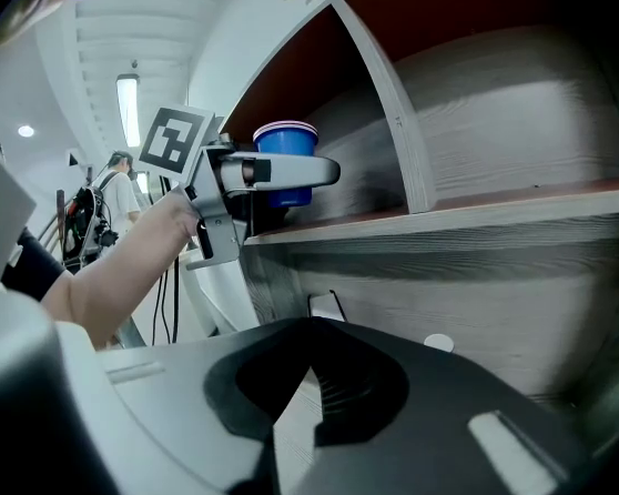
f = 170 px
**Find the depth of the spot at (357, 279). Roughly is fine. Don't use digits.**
Thirty centimetres

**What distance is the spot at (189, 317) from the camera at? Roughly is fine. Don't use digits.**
Seventy centimetres

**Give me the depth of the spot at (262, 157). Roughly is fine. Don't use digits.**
Thirteen centimetres

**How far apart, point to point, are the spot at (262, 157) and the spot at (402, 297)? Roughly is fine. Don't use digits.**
Twenty-seven centimetres

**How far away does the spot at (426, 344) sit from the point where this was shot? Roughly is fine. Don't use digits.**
Twenty-three centimetres

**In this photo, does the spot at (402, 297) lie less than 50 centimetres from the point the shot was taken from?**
Yep

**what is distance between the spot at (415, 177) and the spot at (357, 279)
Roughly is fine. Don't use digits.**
Twenty-three centimetres

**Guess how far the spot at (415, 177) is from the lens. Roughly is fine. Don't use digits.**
Nine centimetres

